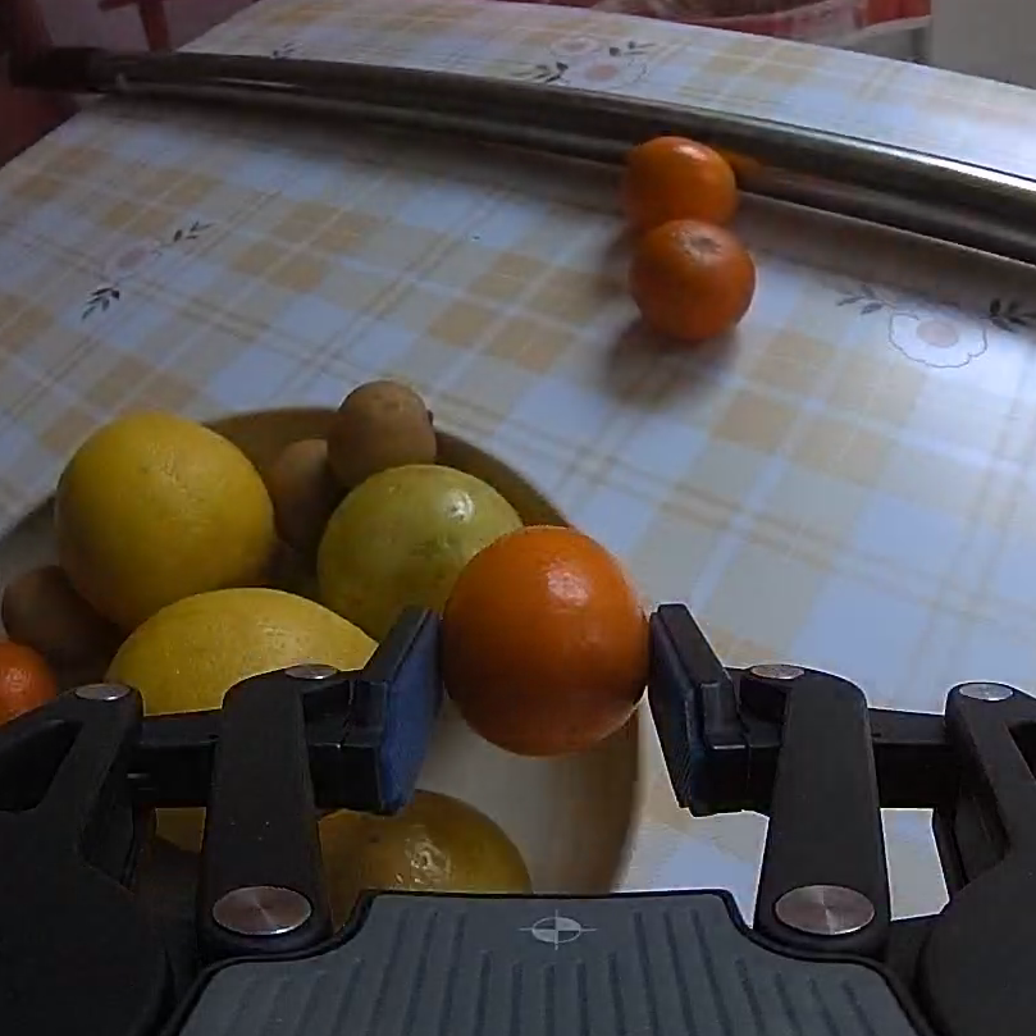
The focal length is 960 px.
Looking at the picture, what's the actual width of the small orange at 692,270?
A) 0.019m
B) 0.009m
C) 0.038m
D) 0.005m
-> C
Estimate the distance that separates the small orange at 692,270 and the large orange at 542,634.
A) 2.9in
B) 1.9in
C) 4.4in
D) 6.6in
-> D
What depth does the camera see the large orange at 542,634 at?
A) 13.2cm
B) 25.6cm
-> A
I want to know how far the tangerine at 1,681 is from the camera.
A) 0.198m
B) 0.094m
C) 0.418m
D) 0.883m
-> A
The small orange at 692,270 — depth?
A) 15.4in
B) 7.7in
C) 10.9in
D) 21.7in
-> C
